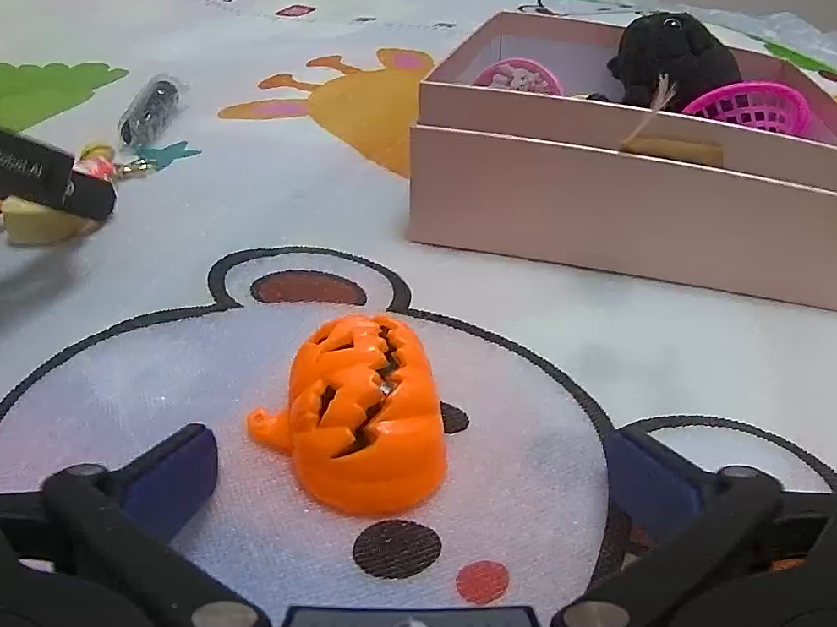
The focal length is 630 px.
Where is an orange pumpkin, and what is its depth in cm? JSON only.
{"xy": [364, 411], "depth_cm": 14.1}
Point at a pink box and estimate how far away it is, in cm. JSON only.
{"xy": [648, 204], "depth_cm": 22.1}
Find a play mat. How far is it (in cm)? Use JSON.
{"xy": [233, 35], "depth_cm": 61.3}
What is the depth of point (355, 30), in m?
0.63
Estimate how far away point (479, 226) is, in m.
0.25
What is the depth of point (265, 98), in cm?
41.4
